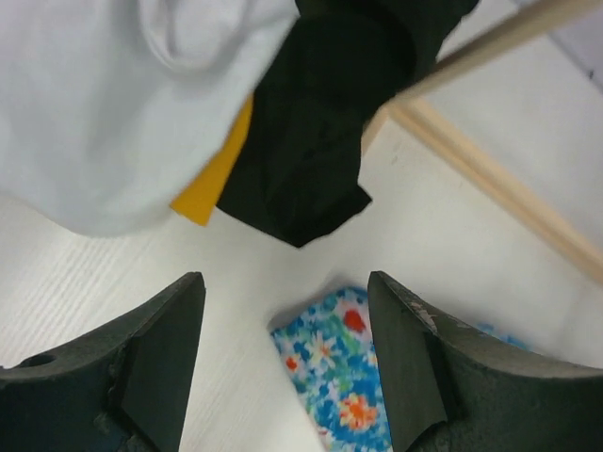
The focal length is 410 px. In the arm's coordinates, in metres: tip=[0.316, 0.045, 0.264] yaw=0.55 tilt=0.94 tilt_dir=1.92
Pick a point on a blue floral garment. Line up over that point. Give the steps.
Blue floral garment: pixel (324, 343)
Spot straight below the gripper: (217, 253)
Gap right in the image: about 0.107 m
Gap up in the image: about -0.093 m
Image right, in the arm's axes = (cos(yaw), sin(yaw)) = (cos(0.55), sin(0.55)) = (0.853, 0.523)
Image up, in the arm's axes = (-sin(yaw), cos(yaw)) = (-0.523, 0.853)
Move = gap right * image right + gap up * image up = 0.107 * (0.853, 0.523) + (-0.093) * (-0.523, 0.853) = (0.140, -0.023) m
Target = tip + move = (0.316, 0.045) + (0.140, -0.023) = (0.456, 0.022) m
Length of the move = sqrt(0.140^2 + (-0.023)^2) = 0.142 m
Lined up already (within 0.02 m)? 0.142 >= 0.02, so no
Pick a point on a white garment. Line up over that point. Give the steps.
White garment: pixel (72, 98)
Spot straight below the gripper: (217, 253)
Gap right in the image: about -0.092 m
Gap up in the image: about 0.089 m
Image right, in the arm's axes = (cos(yaw), sin(yaw)) = (cos(0.55), sin(0.55)) = (0.853, 0.523)
Image up, in the arm's axes = (-sin(yaw), cos(yaw)) = (-0.523, 0.853)
Move = gap right * image right + gap up * image up = -0.092 * (0.853, 0.523) + 0.089 * (-0.523, 0.853) = (-0.125, 0.028) m
Target = tip + move = (0.316, 0.045) + (-0.125, 0.028) = (0.191, 0.073) m
Length of the move = sqrt((-0.125)^2 + 0.028^2) = 0.128 m
Lined up already (within 0.02 m)? 0.128 >= 0.02, so no
